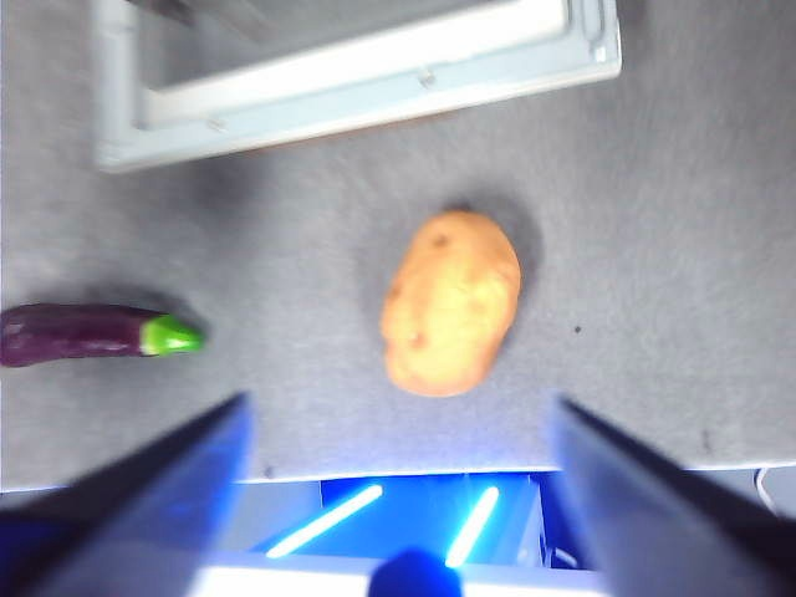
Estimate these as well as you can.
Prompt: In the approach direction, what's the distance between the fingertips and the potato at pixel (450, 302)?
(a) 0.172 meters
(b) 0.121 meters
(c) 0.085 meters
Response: b

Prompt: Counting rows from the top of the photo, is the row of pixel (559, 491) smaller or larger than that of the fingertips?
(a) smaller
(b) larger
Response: b

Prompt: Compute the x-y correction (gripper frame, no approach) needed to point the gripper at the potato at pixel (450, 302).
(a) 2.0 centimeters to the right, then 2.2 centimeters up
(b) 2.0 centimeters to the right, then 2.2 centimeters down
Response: b

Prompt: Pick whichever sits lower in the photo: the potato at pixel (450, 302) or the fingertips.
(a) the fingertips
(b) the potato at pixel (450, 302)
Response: a

